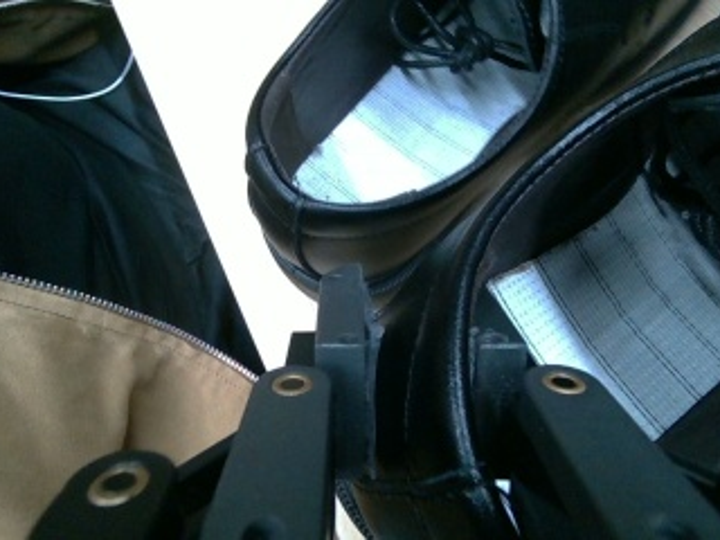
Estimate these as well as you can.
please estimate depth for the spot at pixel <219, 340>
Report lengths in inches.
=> 11.9 inches
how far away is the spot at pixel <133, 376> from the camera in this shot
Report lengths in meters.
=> 0.240 meters
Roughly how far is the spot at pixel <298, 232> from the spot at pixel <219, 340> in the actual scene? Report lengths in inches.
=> 6.8 inches
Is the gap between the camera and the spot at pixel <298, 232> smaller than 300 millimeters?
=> yes
